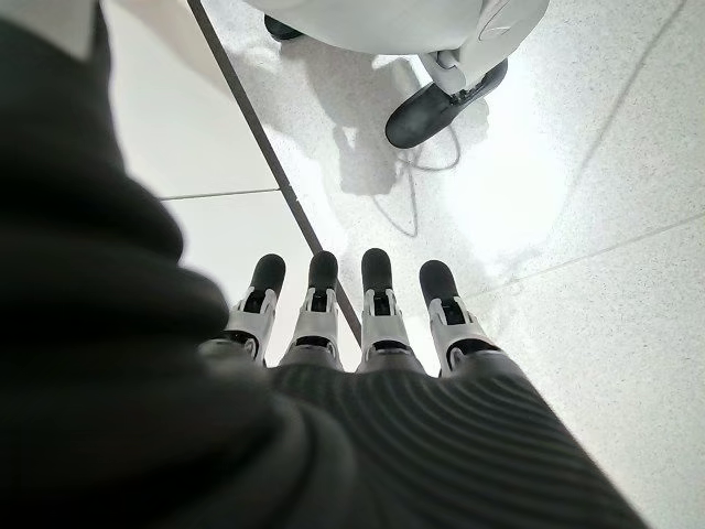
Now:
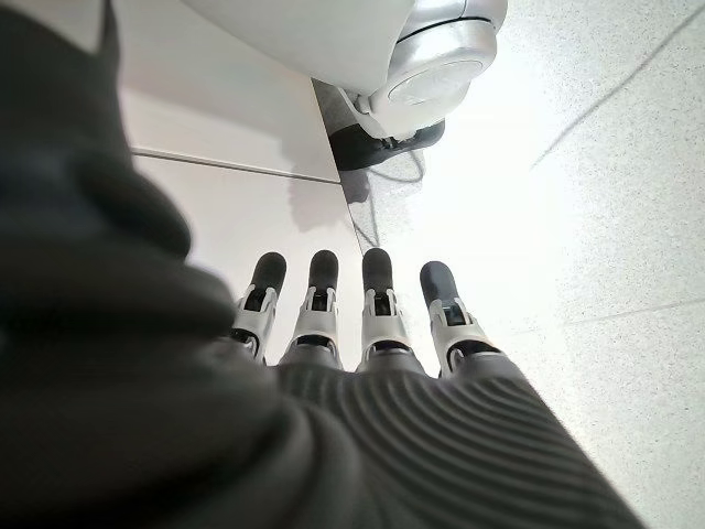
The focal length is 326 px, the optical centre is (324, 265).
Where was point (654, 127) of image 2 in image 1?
[558, 83]
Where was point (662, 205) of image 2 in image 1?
[580, 155]
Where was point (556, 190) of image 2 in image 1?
[479, 159]
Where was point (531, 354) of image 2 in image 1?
[487, 314]
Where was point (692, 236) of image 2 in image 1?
[615, 179]
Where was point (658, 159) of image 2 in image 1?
[567, 112]
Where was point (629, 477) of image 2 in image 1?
[604, 419]
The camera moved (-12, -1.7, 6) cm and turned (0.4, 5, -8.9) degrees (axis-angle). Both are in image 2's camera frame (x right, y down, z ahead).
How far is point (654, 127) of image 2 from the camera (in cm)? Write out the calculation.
In image 1: (558, 83)
Lens distortion: too large to triangulate
Depth: about 43.1 cm
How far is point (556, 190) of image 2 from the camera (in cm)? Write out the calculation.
In image 1: (479, 159)
Lens distortion: small
Corrected for the turn = (479, 159) rotated by (-0.4, -5, 8.9) degrees = (459, 188)
Shift in x = 459 - 556 = -97 px
Pixels from centre = 459 - 324 = 135 px
Depth = (focal length * move right - pixels from centre * move ahead) / shift = (326 * (-12) - 135 * 6) / (-97) = (-3912 - 810) / (-97) = -4722 / (-97) = 48.7 cm
